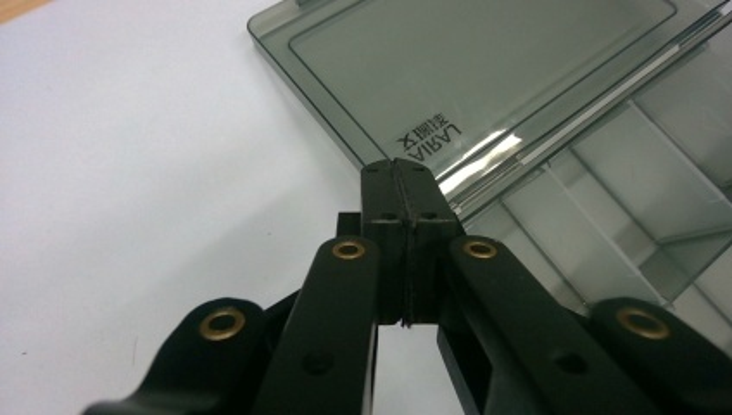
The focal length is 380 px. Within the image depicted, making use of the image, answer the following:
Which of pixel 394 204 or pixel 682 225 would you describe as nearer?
pixel 394 204

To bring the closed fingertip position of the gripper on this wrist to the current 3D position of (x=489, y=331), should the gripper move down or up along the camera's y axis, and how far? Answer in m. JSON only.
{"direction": "down", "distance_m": 0.018}

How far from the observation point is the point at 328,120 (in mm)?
175

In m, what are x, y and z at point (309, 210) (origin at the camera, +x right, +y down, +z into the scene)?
(-0.026, 0.001, 0.171)

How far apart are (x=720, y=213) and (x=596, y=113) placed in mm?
61

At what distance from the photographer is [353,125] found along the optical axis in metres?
0.171

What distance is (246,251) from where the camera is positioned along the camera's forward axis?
16.4 cm

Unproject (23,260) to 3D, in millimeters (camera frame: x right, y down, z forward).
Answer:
(-144, 22, 156)

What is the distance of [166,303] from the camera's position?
0.155 m

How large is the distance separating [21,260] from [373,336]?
6.85 inches

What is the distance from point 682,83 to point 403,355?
0.178 meters

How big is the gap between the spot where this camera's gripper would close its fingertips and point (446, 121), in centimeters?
7.4

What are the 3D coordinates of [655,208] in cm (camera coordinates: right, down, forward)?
(13.0, 0.0, 16.7)

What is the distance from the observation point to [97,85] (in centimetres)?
18.0

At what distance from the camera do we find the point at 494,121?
17.6 cm

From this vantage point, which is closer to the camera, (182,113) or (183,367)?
(183,367)

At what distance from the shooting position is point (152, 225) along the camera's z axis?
16.4cm

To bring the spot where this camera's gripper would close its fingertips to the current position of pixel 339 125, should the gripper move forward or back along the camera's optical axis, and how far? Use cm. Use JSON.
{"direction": "forward", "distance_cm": 6.2}

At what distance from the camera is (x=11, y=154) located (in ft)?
0.551

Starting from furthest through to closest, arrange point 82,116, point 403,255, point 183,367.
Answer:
1. point 82,116
2. point 403,255
3. point 183,367

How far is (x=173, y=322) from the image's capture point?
0.505 ft

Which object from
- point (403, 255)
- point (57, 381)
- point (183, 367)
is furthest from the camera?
point (57, 381)

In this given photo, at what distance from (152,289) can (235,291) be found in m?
0.034

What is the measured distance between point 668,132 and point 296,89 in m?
0.192

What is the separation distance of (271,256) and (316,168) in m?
0.046

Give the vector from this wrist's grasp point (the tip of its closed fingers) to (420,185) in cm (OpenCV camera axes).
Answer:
(0.5, -0.8, -0.9)

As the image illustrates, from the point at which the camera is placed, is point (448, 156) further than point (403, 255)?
Yes
